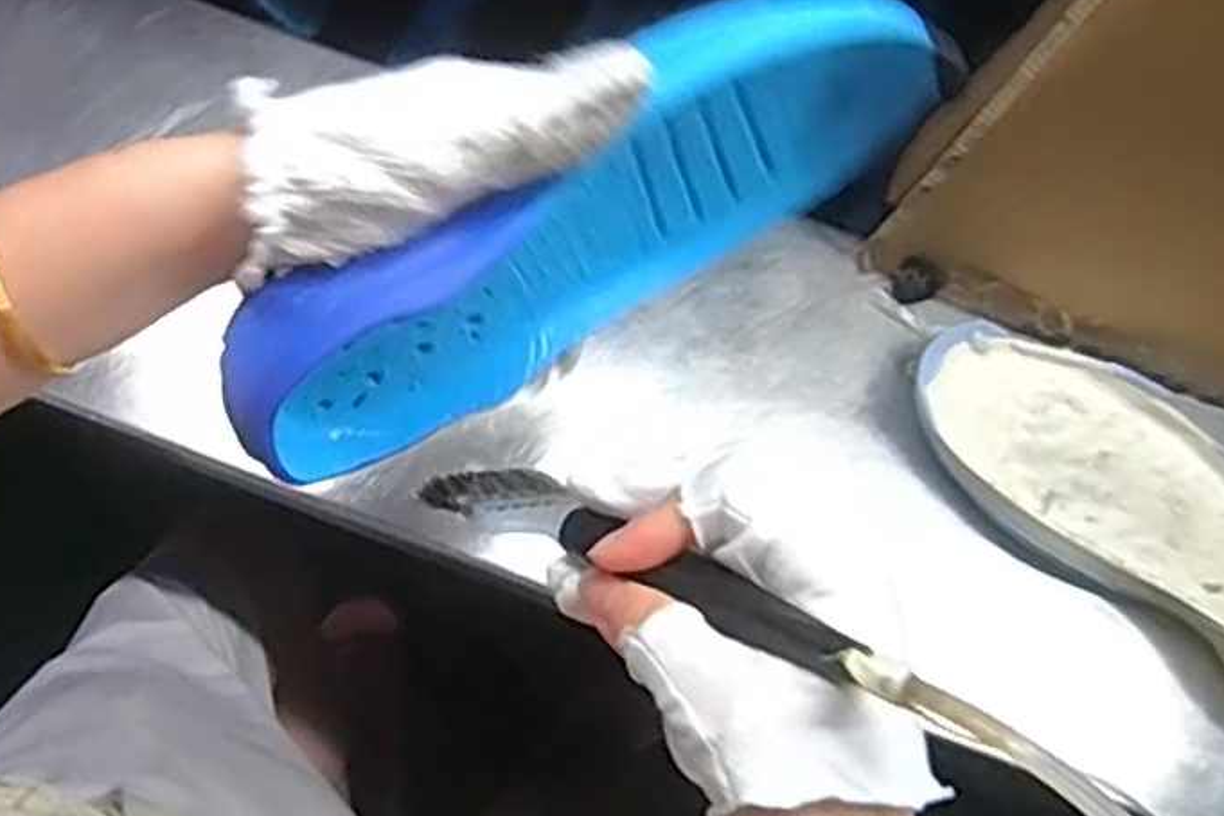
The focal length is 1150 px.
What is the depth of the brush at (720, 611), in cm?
31.3
